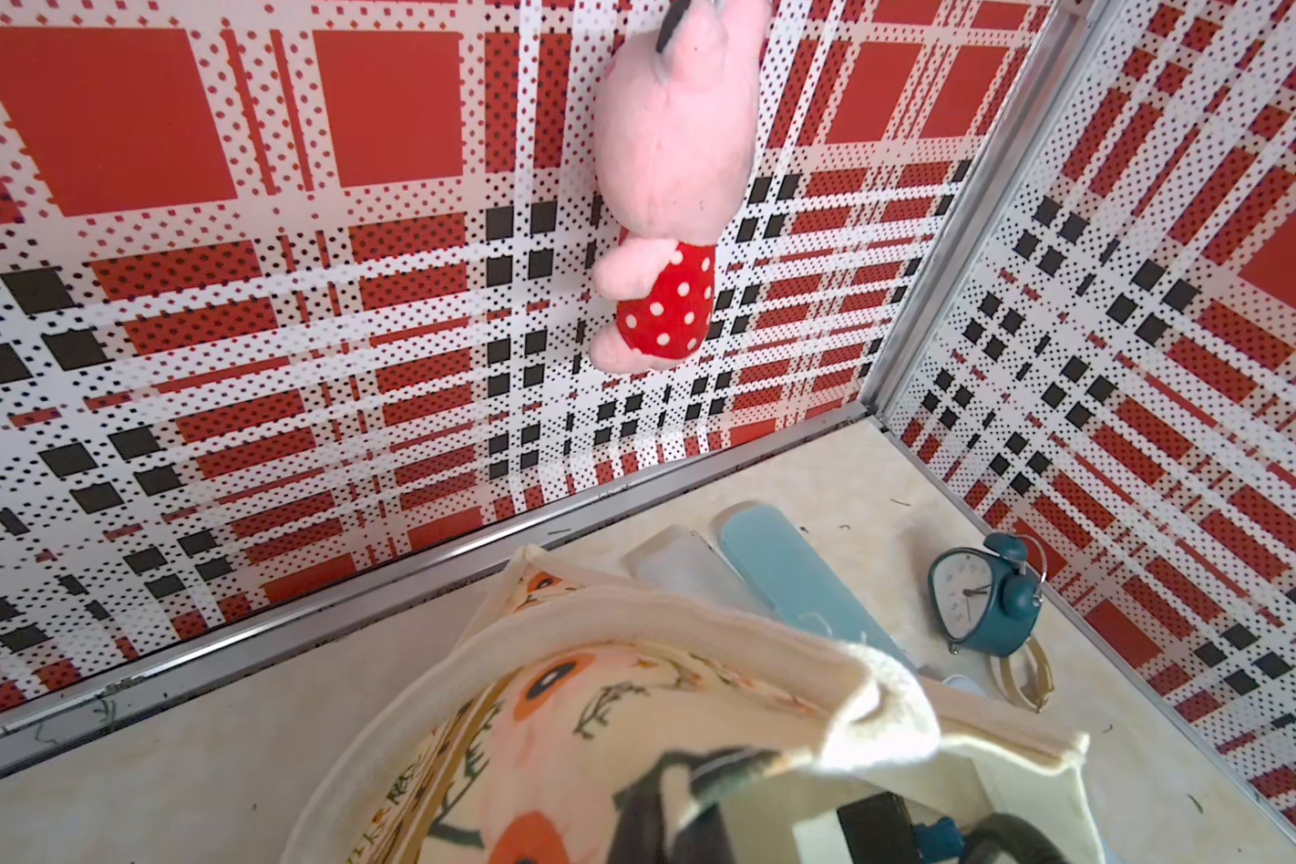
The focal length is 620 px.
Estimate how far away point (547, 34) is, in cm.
33.0
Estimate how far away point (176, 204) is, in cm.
29.3
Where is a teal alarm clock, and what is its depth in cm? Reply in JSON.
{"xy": [981, 581], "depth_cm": 55.3}
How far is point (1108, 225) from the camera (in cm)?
57.4
